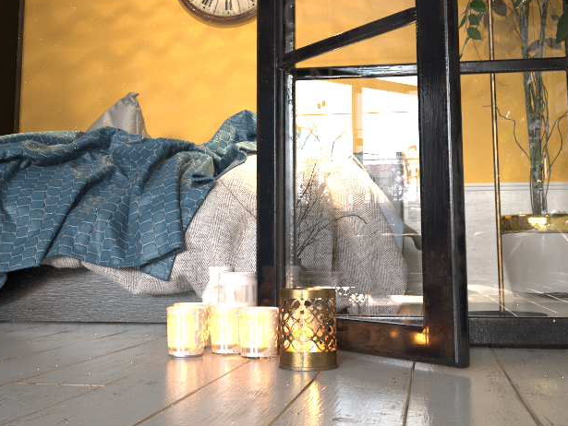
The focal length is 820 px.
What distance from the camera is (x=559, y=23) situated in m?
1.50

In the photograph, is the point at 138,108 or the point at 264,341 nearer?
the point at 264,341

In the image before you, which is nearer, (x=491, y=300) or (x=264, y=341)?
(x=264, y=341)

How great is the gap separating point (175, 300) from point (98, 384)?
45.9 inches

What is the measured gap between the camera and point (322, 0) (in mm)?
1784

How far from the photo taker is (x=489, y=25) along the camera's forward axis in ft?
6.16

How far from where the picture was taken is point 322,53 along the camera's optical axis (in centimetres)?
178

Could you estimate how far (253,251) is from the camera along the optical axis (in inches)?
90.0

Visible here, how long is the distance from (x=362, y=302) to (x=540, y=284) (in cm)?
45

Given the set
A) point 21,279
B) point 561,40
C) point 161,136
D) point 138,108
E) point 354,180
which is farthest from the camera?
point 161,136

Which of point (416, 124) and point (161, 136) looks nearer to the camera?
point (416, 124)

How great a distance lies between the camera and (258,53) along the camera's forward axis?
1978 millimetres

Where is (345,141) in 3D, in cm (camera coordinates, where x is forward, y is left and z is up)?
(170, -13, 15)

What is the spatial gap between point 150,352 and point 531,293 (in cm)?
84

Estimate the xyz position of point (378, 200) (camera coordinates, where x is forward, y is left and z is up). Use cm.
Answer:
(162, -19, 3)

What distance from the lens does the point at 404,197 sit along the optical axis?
1.55 metres

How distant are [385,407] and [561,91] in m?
1.03

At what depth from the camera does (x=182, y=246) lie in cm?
229

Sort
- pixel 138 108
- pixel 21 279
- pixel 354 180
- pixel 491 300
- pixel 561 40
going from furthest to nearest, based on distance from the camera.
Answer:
pixel 138 108, pixel 21 279, pixel 491 300, pixel 354 180, pixel 561 40

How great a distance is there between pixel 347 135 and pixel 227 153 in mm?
1149

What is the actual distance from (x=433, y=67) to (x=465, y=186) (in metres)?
0.47

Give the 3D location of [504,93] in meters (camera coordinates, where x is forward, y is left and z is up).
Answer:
(1.86, -0.51, 0.28)

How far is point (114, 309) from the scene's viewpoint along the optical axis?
2.52 meters
